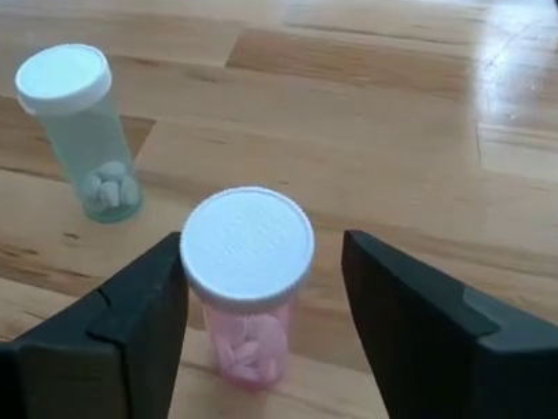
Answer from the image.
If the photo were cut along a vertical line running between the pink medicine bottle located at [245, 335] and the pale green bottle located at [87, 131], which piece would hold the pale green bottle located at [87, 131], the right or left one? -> left
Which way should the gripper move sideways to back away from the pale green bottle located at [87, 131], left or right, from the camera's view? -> right
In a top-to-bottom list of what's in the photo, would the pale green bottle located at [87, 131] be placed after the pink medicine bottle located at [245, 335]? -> no
